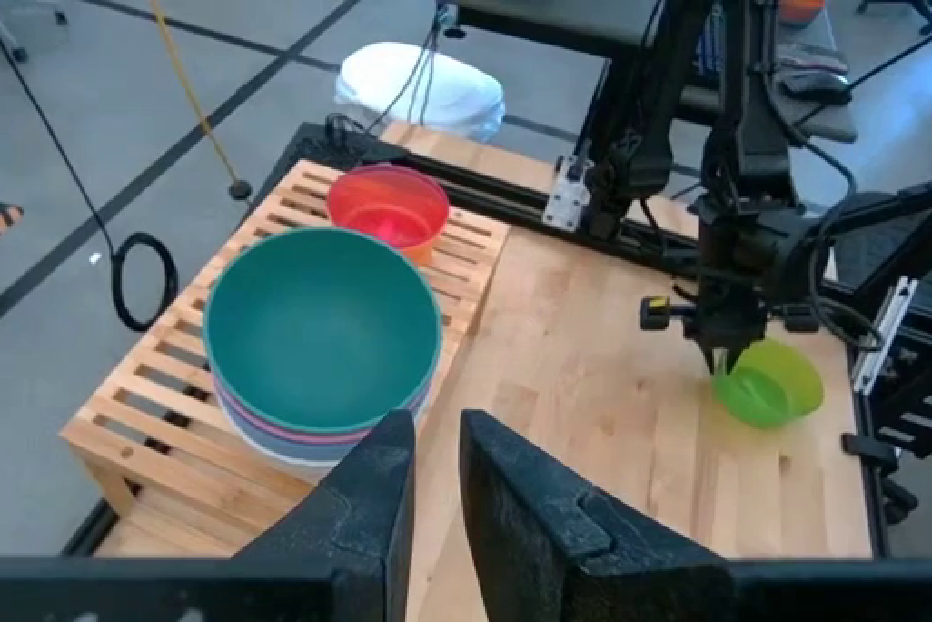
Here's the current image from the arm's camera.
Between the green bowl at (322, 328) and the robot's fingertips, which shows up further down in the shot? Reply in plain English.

The robot's fingertips are further down in the shot.

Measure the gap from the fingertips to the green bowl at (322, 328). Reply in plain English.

Roughly 0.323 m.

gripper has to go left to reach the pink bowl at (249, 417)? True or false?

true

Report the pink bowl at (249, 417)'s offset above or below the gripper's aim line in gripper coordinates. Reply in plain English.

In the end effector's frame, the vertical correction needed to align with the pink bowl at (249, 417) is 0.110 m down.

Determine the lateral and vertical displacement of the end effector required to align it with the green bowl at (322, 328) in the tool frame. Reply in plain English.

The gripper should go 0.063 m left and 0.087 m down.

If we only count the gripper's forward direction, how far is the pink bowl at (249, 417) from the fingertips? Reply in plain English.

0.212 m.

